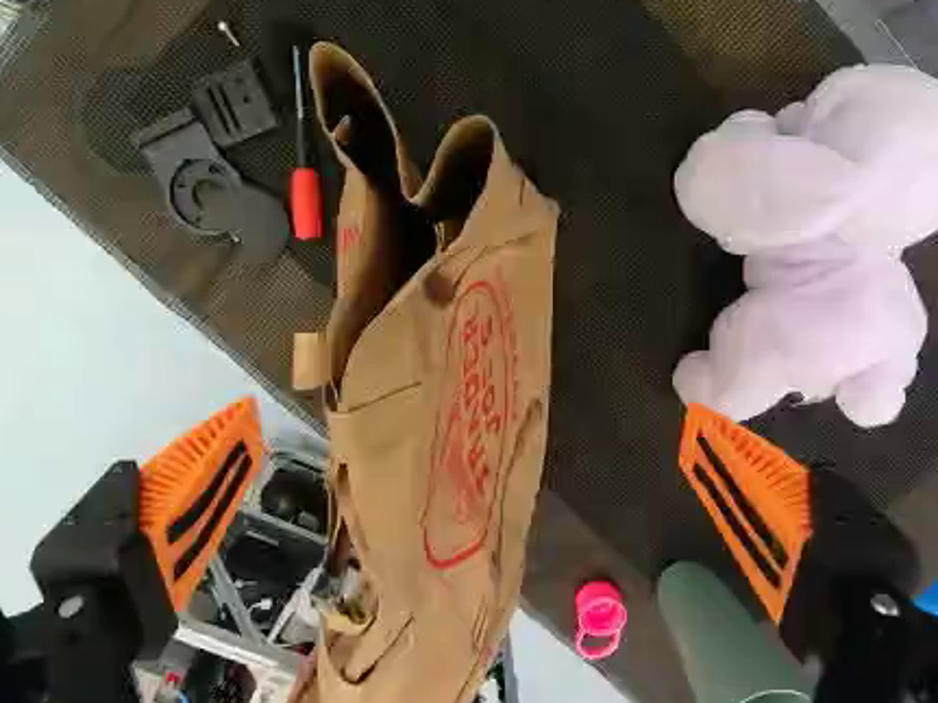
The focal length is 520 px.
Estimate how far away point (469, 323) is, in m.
0.34
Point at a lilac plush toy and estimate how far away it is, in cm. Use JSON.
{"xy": [817, 192], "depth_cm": 34.0}
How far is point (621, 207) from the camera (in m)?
0.50
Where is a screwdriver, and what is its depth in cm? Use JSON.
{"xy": [305, 192], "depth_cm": 46.8}
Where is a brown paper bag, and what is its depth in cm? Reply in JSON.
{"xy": [432, 358], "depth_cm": 24.7}
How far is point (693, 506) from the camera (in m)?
0.56
